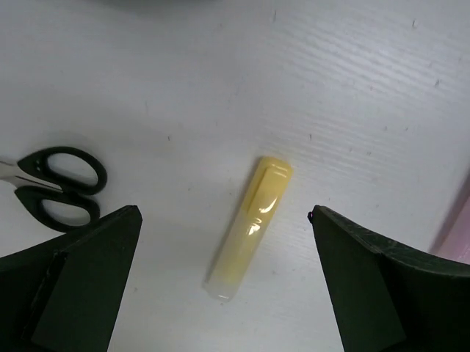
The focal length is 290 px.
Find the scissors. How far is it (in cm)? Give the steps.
Pixel: (38, 183)
Endpoints: (19, 200), (106, 176)
Apparent size = sqrt((106 - 19)^2 + (200 - 176)^2) = 90 px
Real size ≈ 6.7 cm
Depth = focal length * real size / apparent size = 290 * 6.7 / 90 = 21.6 cm
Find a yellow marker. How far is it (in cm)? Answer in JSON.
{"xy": [272, 177], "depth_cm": 19.3}
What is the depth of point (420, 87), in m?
0.188
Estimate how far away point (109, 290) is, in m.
0.114
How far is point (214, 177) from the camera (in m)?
0.207
